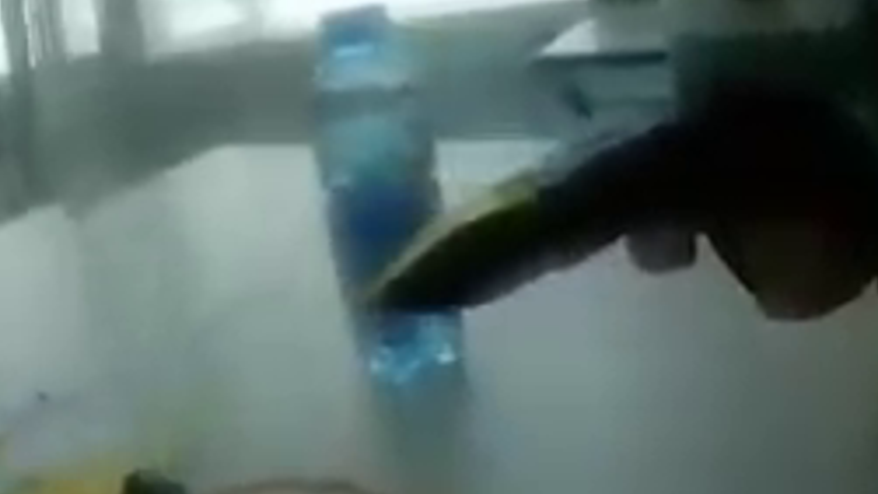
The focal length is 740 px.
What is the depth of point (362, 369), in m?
0.442
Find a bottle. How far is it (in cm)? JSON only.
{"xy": [372, 131], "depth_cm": 37.5}
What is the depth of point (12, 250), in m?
0.792
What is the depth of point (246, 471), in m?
0.338
